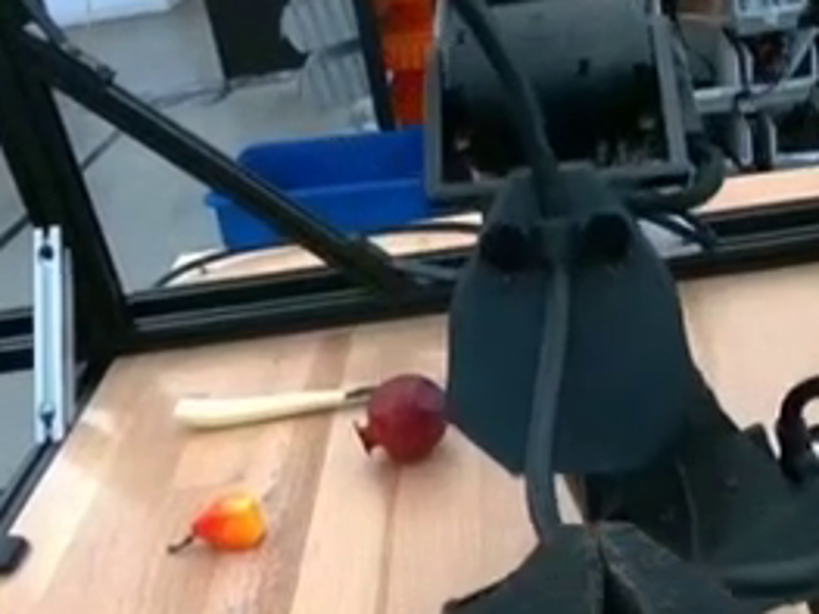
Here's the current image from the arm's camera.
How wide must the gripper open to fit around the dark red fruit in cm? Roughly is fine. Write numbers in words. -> five centimetres
